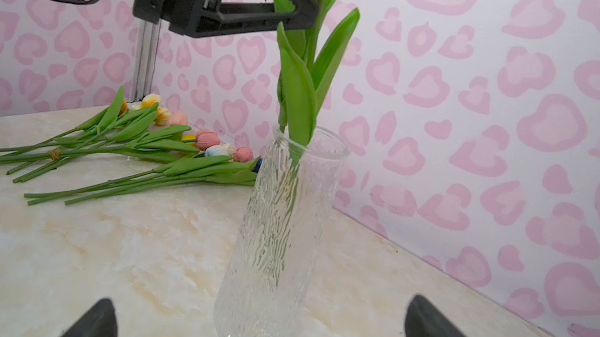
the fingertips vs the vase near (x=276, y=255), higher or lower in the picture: lower
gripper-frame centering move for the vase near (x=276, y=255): 0.016 m to the right and 0.126 m down
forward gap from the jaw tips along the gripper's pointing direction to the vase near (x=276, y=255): 0.140 m
